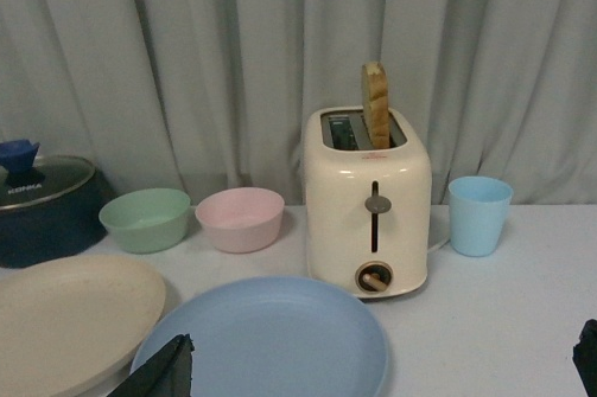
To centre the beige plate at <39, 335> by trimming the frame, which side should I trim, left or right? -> Right.
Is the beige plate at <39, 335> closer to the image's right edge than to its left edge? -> No.
